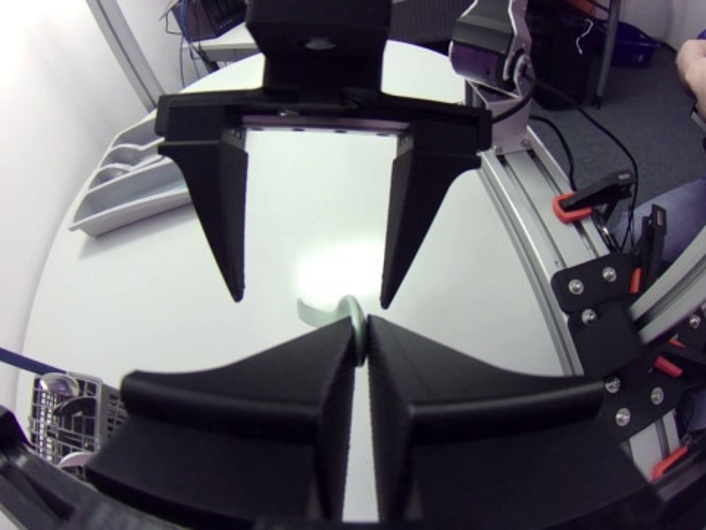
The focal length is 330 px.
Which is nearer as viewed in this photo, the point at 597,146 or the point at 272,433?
the point at 272,433

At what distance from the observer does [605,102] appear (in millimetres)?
1320

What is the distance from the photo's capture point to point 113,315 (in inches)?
15.40

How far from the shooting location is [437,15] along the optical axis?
1.319 m

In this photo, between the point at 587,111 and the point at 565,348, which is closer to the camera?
the point at 565,348

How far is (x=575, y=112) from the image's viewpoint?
52.01 inches

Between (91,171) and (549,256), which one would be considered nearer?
(549,256)

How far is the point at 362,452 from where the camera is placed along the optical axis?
253mm

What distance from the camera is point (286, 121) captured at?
13.8cm

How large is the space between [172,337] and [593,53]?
1.921 metres

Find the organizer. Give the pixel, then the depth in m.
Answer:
[127,186], 0.493 m

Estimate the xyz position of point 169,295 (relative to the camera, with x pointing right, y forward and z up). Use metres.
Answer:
(-0.237, 0.385, -0.043)

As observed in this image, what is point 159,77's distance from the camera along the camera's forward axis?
1.062m

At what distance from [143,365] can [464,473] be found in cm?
42.0

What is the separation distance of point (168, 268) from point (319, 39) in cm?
41.1

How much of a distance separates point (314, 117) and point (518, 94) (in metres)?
0.261

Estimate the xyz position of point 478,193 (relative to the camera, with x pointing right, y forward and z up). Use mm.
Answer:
(147, 363, 82)

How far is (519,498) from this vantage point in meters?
0.029
